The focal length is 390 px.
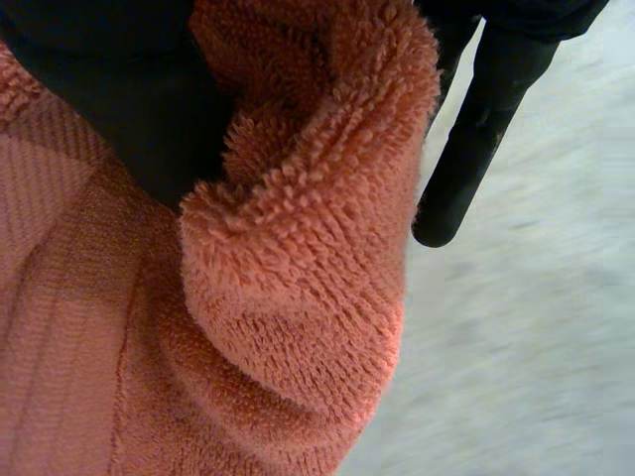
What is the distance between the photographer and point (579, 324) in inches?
19.88

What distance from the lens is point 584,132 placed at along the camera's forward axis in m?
0.601

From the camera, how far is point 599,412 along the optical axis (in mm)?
467

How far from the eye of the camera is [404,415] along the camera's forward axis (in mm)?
498

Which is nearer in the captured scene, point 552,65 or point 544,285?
point 544,285

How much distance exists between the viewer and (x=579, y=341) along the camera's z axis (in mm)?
498

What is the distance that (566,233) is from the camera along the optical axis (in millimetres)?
551

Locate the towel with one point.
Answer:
(288, 298)

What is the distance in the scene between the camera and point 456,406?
1.615 ft

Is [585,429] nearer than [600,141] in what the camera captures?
Yes

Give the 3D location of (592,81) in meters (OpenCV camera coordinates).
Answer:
(0.454, -0.249, 0.630)

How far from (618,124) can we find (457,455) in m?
0.544

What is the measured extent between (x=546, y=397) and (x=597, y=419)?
5.8 cm

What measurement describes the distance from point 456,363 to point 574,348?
0.490ft

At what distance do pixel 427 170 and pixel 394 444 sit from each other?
0.399 meters

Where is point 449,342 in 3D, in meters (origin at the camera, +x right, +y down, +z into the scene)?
(0.182, 0.144, 0.522)

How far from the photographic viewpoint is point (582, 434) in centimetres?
46.1

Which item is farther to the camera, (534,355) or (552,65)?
(552,65)
